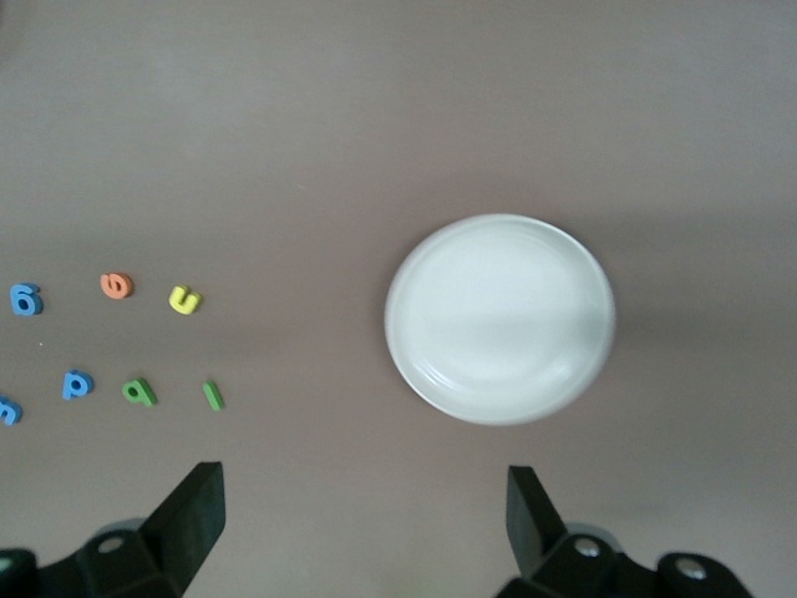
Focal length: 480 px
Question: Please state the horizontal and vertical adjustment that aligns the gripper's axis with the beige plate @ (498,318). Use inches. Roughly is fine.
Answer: 4 right / 0 up

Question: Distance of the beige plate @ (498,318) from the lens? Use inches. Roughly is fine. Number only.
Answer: 18

